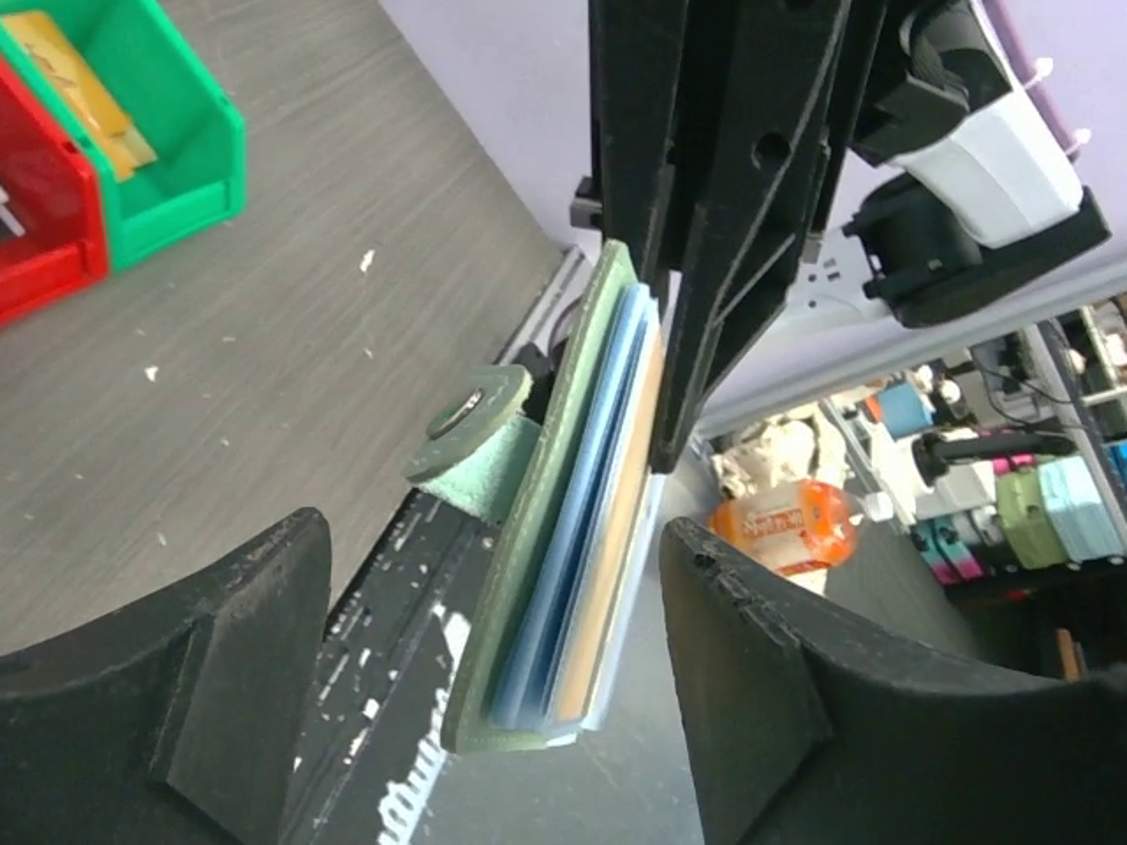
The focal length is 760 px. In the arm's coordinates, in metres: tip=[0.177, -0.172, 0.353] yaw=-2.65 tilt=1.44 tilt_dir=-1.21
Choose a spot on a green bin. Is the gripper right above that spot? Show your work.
Green bin: pixel (154, 220)
Going straight down, the gripper lands at: (490, 518)
Gap right in the picture ≈ -0.009 m
Gap up in the picture ≈ 0.276 m
Picture right, in the arm's axes = (cos(yaw), sin(yaw)) = (cos(-2.65), sin(-2.65)) = (-0.882, -0.472)
Picture up, in the arm's axes = (-sin(yaw), cos(yaw)) = (0.472, -0.882)
Move = gap right * picture right + gap up * picture up = -0.009 * (-0.882, -0.472) + 0.276 * (0.472, -0.882) = (0.138, -0.239) m
Target = tip + move = (0.177, -0.172) + (0.138, -0.239) = (0.315, -0.411) m
Distance to move = sqrt(0.138^2 + (-0.239)^2) = 0.276 m
Lined up (within 0.02 m)? 0.276 >= 0.02, so no
